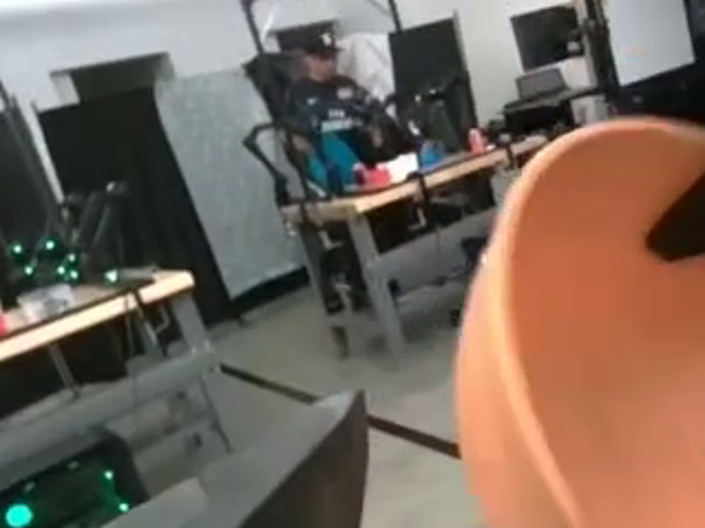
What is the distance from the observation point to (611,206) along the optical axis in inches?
7.63

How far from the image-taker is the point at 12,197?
9.878 feet

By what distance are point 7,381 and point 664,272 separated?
8.512 ft

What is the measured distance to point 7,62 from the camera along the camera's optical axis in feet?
13.56

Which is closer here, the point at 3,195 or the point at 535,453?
the point at 535,453

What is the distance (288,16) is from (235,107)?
2.754 ft

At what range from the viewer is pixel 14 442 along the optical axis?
2.29m

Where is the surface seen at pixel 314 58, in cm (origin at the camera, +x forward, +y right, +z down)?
(385.7, -17.5, -106.3)

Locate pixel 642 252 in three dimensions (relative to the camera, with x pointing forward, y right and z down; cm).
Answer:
(20.5, 8.7, -0.4)

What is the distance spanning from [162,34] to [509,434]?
4.65 m

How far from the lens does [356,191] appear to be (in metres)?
3.58

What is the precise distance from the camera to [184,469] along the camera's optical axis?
2846 mm

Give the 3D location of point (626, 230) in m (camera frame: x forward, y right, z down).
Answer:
(0.200, 0.080, -0.010)

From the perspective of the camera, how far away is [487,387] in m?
0.13

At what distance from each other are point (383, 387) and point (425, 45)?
6.187ft

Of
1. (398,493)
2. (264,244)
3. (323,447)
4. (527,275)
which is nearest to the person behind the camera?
(323,447)

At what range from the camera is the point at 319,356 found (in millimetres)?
3816

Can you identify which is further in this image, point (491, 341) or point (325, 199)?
point (325, 199)

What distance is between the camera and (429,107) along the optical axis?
3823mm

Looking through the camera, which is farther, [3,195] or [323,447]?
[3,195]

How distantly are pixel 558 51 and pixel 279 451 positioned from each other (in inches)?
169.33

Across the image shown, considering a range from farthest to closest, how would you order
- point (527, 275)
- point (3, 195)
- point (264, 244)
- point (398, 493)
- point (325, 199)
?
point (264, 244) > point (325, 199) > point (3, 195) > point (398, 493) > point (527, 275)

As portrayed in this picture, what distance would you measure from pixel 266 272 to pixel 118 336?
1562 mm
